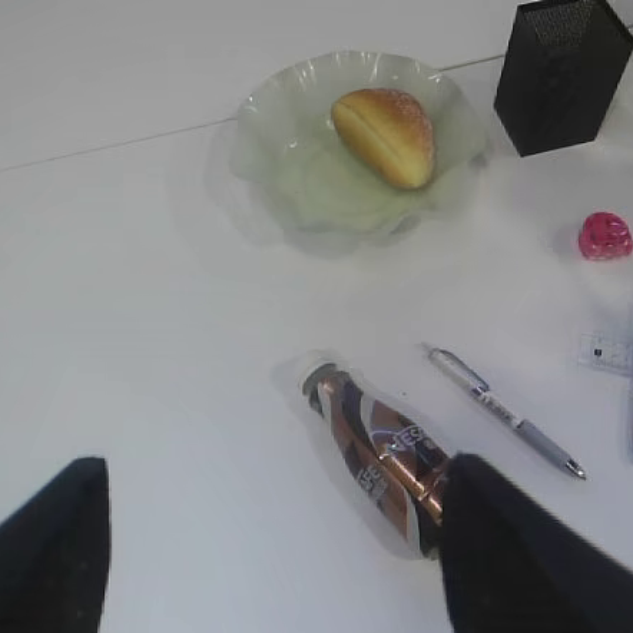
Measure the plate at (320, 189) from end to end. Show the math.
True span ≈ 21.2 cm
Edges: (237, 134), (481, 152)
Span in the image = √((481 - 237)² + (152 - 134)²) = 245 px
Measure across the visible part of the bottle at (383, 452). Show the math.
True span ≈ 5.5 cm
Edges: (354, 477), (417, 425)
Span in the image = √((417 - 354)² + (477 - 425)²) = 82 px
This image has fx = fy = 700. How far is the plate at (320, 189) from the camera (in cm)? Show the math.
Depth = focal length × true span / span in the image = 700 × 21.2 / 245 = 60.6 cm
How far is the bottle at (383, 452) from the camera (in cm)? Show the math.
Depth = focal length × true span / span in the image = 700 × 5.5 / 82 = 47.0 cm
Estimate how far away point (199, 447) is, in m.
0.53
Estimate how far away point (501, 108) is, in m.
0.66
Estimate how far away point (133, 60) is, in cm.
77.3
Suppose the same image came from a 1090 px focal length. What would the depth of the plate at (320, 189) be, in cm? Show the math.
Depth = focal length × true span / span in the image = 1090 × 21.2 / 245 = 94.3 cm
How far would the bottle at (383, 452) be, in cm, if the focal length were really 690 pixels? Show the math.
Depth = focal length × true span / span in the image = 690 × 5.5 / 82 = 46.3 cm
